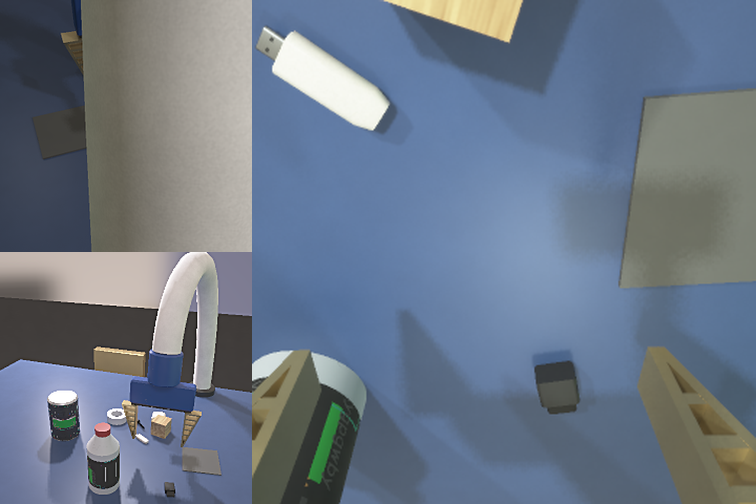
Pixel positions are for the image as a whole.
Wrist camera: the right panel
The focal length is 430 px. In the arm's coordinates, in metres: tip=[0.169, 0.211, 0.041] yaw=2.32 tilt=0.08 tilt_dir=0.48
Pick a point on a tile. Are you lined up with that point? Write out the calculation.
Tile: at (748, 181)
Where the gripper would land: (481, 254)
Gap right in the image ~ 0.097 m
Gap up in the image ~ 0.037 m
Image right, in the arm's axes = (cos(yaw), sin(yaw)) = (cos(2.32), sin(2.32)) = (-0.681, 0.732)
Image up, in the arm's axes = (-sin(yaw), cos(yaw)) = (-0.732, -0.681)
Move = gap right * image right + gap up * image up = 0.097 * (-0.681, 0.732) + 0.037 * (-0.732, -0.681) = (-0.093, 0.046) m
New position = tip + move = (0.169, 0.211) + (-0.093, 0.046) = (0.076, 0.257) m
Distance to move = sqrt((-0.093)**2 + 0.046**2) = 0.104 m
Lined up (within 0.02 m)? 0.104 >= 0.02, so no
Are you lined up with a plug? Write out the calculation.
Plug: at (558, 387)
Where the gripper would land: (481, 254)
Gap right in the image ~ 0.038 m
Gap up in the image ~ -0.074 m
Image right, in the arm's axes = (cos(yaw), sin(yaw)) = (cos(2.32), sin(2.32)) = (-0.681, 0.732)
Image up, in the arm's axes = (-sin(yaw), cos(yaw)) = (-0.732, -0.681)
Move = gap right * image right + gap up * image up = 0.038 * (-0.681, 0.732) + (-0.074) * (-0.732, -0.681) = (0.028, 0.078) m
New position = tip + move = (0.169, 0.211) + (0.028, 0.078) = (0.197, 0.289) m
Distance to move = sqrt(0.028**2 + 0.078**2) = 0.083 m
Lined up (within 0.02 m)? 0.083 >= 0.02, so no
